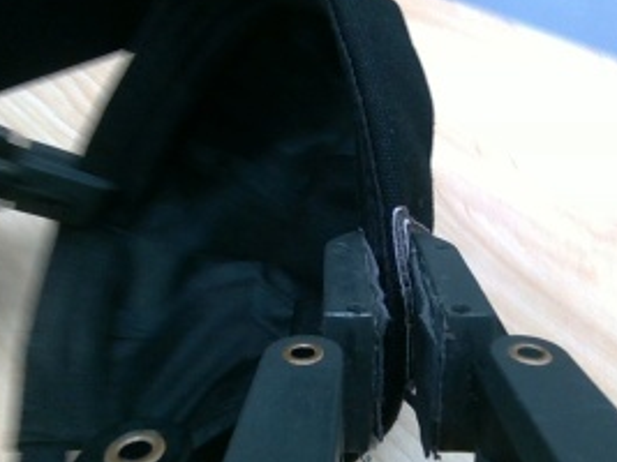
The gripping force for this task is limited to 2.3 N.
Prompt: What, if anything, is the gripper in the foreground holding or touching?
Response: The gripper is pinching the edge of a dark fabric item between its jaws.

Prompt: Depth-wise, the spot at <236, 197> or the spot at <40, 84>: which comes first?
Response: The spot at <236, 197> is closest.

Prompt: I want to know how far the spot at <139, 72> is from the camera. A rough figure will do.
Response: The depth is 20 centimetres.

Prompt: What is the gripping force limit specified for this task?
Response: The gripping force limit specified for this task is 2.3 N.

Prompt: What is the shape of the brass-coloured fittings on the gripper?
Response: The brass-coloured fittings are round and ring-shaped.

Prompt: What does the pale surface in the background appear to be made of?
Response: The pale surface appears to be made of wood or a wood-grain laminate.

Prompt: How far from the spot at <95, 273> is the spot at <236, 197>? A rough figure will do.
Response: Close to 7 centimetres.

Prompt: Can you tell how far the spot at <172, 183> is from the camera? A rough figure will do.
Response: It's 24 centimetres away.

